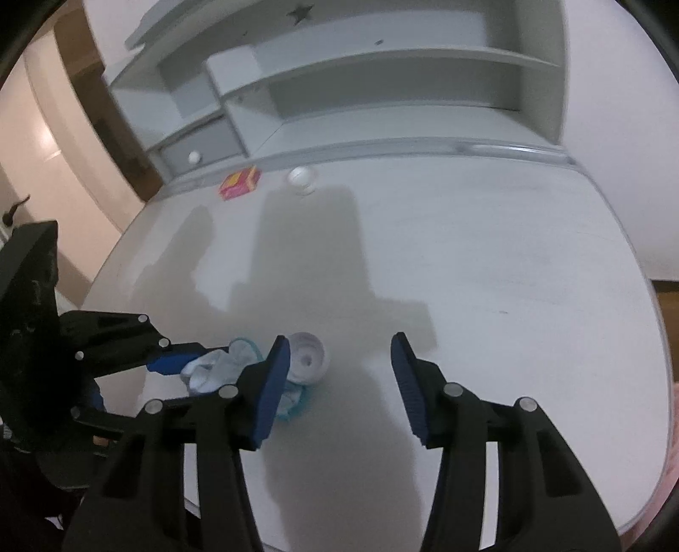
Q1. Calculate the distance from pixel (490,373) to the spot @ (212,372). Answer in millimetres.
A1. 156 mm

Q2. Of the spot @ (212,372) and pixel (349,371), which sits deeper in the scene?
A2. pixel (349,371)

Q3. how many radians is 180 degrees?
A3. 180 degrees is pi radians, about 3.14.

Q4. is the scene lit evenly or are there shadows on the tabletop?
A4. There are broad soft shadows across the white tabletop.

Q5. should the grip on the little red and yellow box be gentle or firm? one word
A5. Gentle

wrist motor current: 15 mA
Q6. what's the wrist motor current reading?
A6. 15 mA

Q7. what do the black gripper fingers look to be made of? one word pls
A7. Plastic

